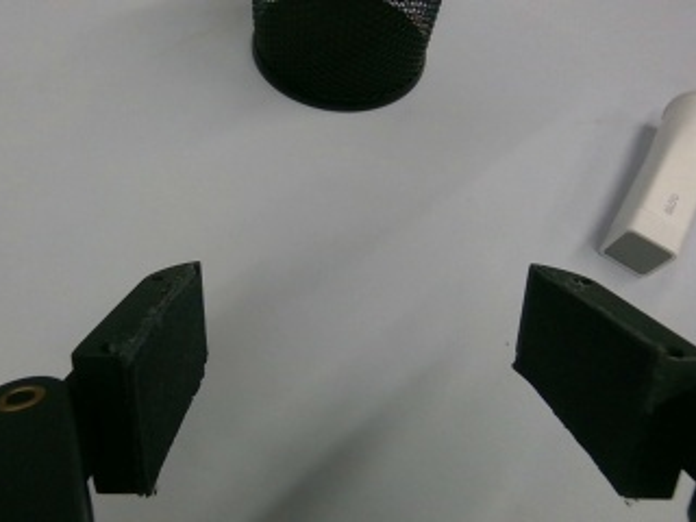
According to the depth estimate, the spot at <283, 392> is 6 in from the camera.
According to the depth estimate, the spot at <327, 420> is 6 in from the camera.
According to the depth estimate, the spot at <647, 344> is 3 in from the camera.
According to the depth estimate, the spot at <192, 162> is 8 in from the camera.
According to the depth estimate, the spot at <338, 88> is 8 in from the camera.
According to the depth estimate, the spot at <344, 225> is 7 in from the camera.
